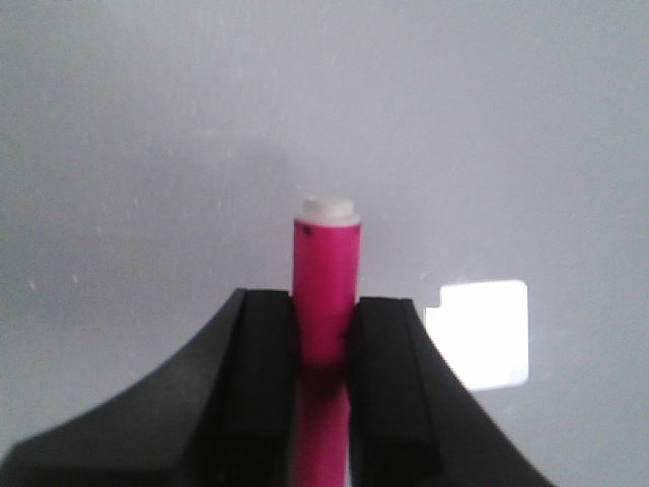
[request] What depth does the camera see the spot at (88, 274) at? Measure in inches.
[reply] 6.7 in, roughly.
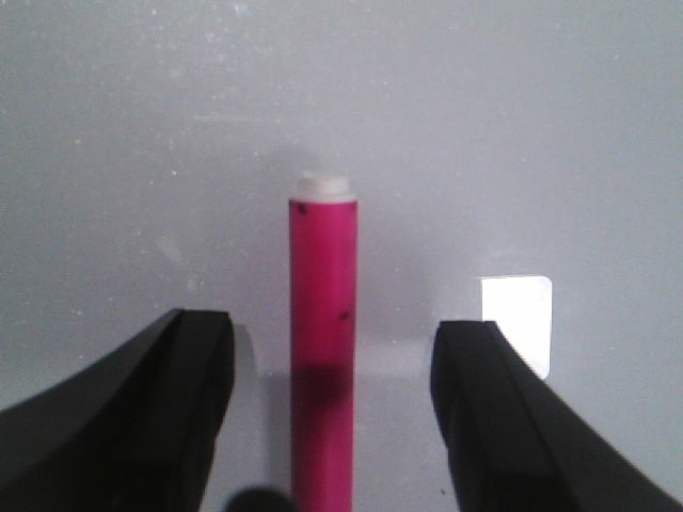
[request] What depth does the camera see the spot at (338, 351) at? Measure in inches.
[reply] 4.7 in, roughly.
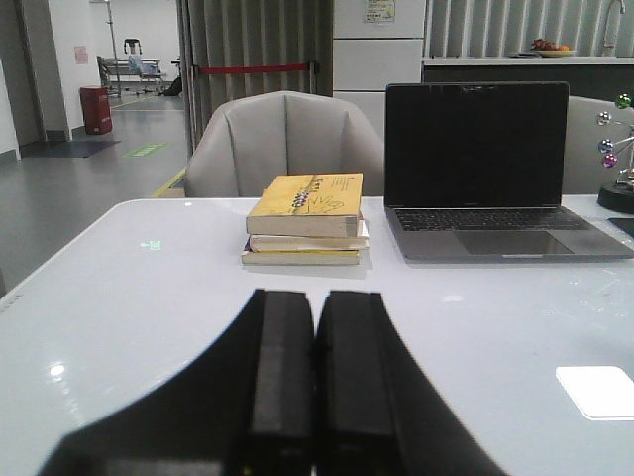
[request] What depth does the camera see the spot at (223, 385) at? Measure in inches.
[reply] 3.1 in, roughly.
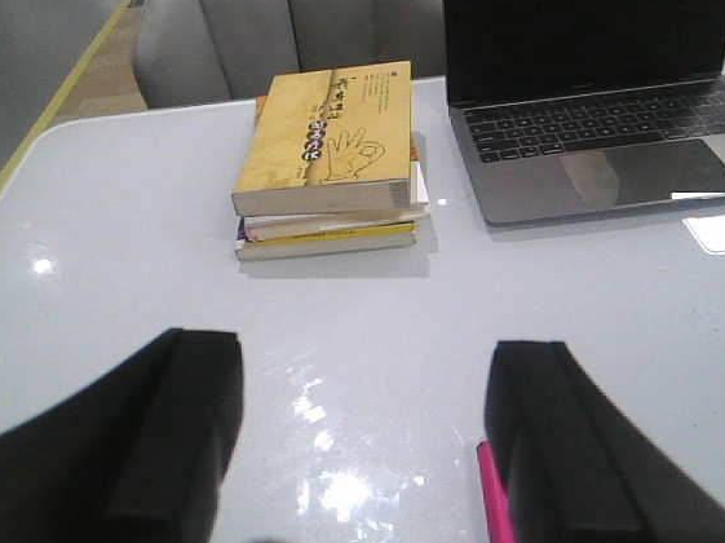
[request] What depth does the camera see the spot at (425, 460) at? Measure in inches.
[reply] 15.3 in, roughly.
